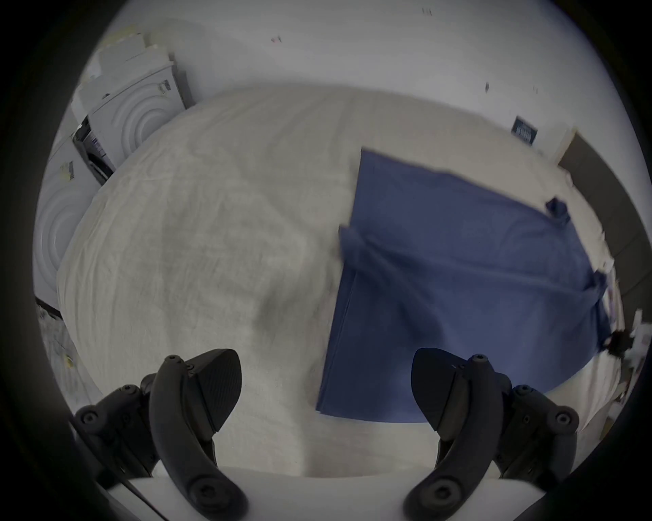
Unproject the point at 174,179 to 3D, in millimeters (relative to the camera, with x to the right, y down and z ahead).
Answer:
(-282, -152, 262)

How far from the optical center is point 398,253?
181 mm

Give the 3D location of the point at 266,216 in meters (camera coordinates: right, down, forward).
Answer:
(-0.068, -0.051, 0.207)

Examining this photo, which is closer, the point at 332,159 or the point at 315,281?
the point at 315,281

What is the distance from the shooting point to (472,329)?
144 millimetres

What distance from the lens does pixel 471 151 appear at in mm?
295

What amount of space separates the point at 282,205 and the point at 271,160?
0.10 m

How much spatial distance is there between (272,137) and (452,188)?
0.31m

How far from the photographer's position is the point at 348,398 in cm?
12.6

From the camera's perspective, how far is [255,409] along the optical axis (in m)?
0.12

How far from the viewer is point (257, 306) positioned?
0.530ft

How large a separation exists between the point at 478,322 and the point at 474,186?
8.64 inches

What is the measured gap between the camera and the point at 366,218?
0.20 meters

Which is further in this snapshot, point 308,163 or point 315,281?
point 308,163

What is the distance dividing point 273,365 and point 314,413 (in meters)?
0.05

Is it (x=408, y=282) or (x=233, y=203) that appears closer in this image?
(x=408, y=282)

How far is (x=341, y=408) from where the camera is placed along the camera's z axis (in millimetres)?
122

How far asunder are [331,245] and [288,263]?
0.150ft

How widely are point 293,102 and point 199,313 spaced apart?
1.835 feet

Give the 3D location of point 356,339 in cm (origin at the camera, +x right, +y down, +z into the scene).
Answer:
(2.4, 6.3, 14.7)

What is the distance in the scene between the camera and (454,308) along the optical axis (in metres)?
0.15

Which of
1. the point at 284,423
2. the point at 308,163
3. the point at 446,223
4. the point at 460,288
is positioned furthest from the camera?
the point at 308,163

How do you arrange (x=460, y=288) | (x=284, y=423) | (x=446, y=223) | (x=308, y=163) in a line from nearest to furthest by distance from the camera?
(x=284, y=423), (x=460, y=288), (x=446, y=223), (x=308, y=163)
